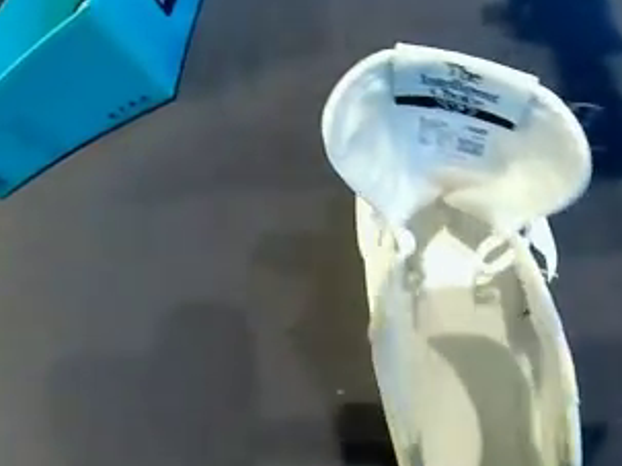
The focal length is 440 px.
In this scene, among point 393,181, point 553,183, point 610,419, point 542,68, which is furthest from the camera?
point 542,68

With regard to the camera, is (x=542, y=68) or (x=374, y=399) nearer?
(x=374, y=399)

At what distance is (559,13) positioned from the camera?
301 millimetres

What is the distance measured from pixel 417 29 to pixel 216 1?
9.59 inches

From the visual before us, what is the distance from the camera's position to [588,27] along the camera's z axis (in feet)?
0.946

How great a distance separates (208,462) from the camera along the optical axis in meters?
0.260

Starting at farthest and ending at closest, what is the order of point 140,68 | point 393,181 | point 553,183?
1. point 140,68
2. point 393,181
3. point 553,183

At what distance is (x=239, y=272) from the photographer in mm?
299

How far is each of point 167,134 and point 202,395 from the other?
22.6 cm

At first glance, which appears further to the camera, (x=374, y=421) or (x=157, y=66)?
(x=157, y=66)

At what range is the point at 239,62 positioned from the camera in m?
0.379

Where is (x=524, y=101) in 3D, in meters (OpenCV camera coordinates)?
(0.052, -0.037, 0.100)

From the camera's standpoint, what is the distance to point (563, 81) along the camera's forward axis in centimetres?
27.5

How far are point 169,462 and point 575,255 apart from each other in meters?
0.309

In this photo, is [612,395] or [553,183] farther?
[612,395]

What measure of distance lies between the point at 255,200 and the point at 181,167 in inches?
3.38

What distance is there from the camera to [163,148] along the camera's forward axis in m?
0.370

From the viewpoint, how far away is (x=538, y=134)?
0.106 meters

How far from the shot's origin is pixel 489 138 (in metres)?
0.121

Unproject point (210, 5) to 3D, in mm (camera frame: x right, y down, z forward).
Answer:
(-130, -261, 439)

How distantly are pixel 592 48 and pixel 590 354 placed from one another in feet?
0.817

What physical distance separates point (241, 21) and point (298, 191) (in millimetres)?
226

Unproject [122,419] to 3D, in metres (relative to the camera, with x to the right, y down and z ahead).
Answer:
(-0.156, 0.129, 0.295)
